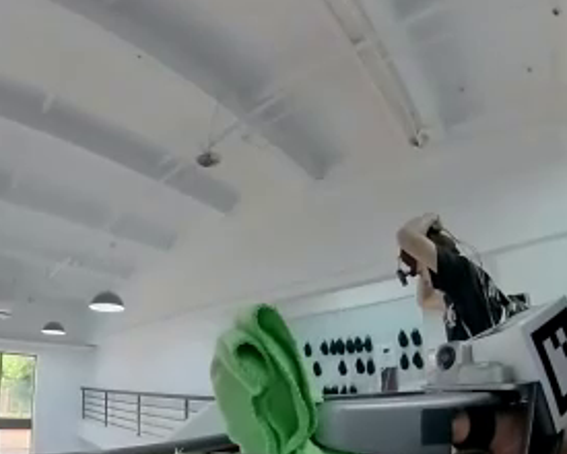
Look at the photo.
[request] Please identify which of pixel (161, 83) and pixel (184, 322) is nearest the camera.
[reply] It looks like pixel (161, 83) is nearer.
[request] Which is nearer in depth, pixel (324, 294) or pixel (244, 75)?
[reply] It looks like pixel (244, 75) is nearer.
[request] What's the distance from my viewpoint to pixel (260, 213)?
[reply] That's 420 centimetres.
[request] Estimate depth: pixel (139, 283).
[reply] Close to 499 centimetres.
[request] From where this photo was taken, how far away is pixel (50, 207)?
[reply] It's roughly 337 centimetres from the lens.
